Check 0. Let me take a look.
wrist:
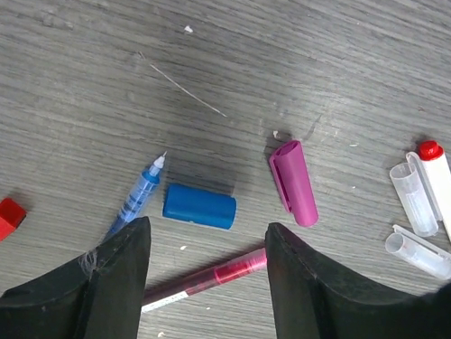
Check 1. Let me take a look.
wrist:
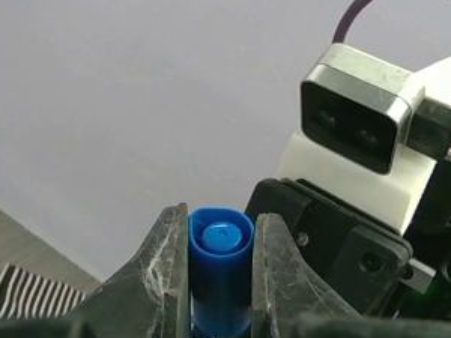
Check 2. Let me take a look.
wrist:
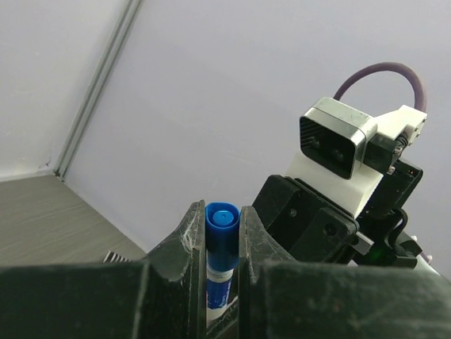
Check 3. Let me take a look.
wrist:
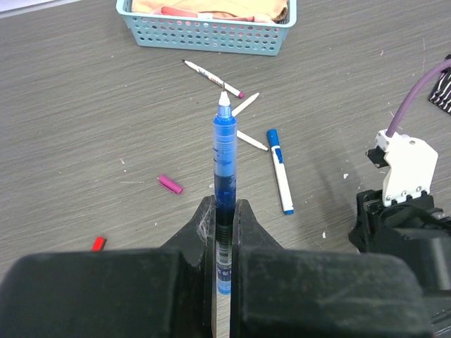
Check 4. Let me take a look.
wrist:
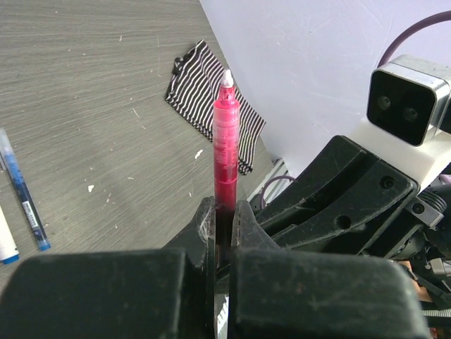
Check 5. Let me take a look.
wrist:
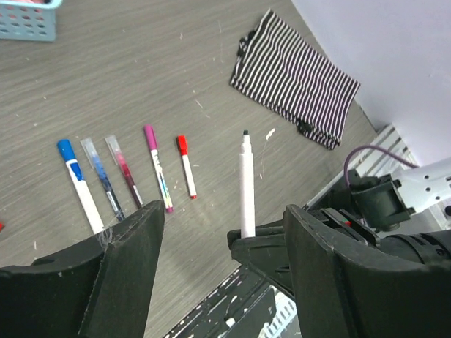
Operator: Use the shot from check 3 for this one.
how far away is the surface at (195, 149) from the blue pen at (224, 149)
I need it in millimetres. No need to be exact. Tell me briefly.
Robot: Estimated: 360 millimetres.
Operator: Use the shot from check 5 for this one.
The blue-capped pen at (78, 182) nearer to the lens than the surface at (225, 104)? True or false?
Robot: true
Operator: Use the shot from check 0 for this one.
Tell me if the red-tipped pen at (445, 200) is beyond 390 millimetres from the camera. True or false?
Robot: false
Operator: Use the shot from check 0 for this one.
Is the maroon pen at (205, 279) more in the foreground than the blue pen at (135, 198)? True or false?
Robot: false
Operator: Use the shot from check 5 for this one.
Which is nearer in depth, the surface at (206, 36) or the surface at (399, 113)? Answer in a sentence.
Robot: It's the surface at (206, 36).
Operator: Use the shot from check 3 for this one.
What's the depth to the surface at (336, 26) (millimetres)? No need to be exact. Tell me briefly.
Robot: Roughly 551 millimetres.
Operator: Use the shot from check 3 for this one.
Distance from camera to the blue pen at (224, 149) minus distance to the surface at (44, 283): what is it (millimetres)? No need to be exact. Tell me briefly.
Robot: By about 75 millimetres.
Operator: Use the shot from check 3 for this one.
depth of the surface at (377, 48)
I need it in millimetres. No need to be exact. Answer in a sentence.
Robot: That's 537 millimetres.
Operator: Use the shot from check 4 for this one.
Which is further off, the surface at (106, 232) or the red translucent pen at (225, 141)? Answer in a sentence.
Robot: The surface at (106, 232) is the farther one.
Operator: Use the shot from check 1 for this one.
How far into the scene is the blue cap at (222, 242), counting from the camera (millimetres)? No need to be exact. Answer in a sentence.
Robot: It's roughly 125 millimetres from the lens.
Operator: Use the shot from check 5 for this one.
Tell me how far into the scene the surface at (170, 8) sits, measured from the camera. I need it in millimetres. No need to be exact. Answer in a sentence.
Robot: It's roughly 535 millimetres from the lens.
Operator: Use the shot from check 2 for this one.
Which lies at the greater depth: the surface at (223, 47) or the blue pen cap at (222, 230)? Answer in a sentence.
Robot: The surface at (223, 47) is deeper.
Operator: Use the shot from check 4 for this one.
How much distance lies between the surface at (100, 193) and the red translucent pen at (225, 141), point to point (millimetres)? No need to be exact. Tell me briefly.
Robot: 327 millimetres
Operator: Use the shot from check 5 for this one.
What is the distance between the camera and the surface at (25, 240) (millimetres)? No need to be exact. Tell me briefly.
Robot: About 355 millimetres from the camera.
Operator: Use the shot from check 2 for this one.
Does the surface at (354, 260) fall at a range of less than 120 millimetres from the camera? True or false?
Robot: false
